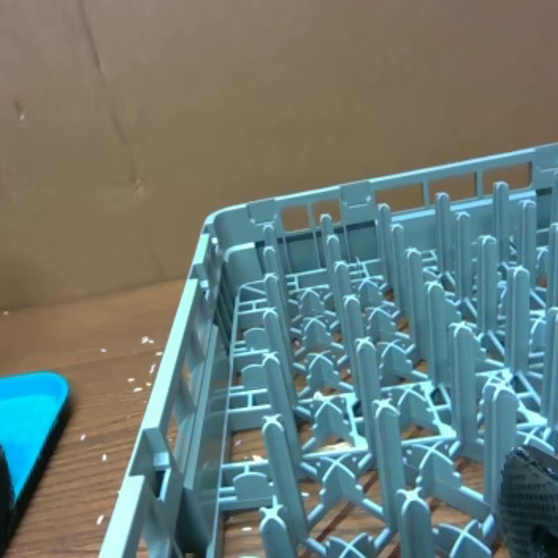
The teal tray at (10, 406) lies roughly 42.9 centimeters from the fingertips.
